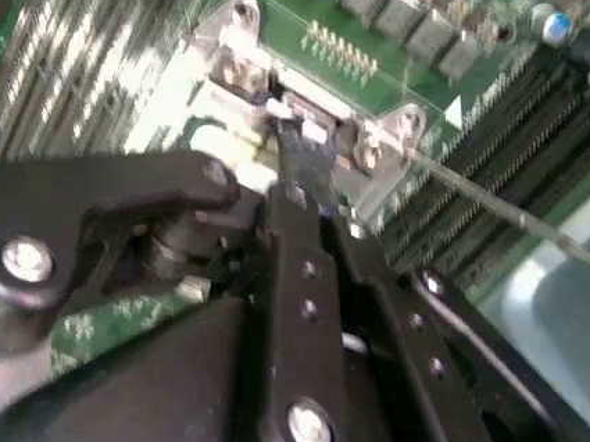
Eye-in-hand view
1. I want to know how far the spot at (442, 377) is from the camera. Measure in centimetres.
Seen from the camera, the spot at (442, 377) lies at a depth of 8.6 centimetres.
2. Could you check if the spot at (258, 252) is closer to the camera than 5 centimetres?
no
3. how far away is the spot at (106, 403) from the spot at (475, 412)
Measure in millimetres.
The segment joining the spot at (475, 412) and the spot at (106, 403) has a length of 53 millimetres.
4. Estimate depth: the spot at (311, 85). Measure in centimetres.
The spot at (311, 85) is at a depth of 14.8 centimetres.
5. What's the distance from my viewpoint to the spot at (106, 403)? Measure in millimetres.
From where the picture was taken, the spot at (106, 403) is about 60 millimetres away.
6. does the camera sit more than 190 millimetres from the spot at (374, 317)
no
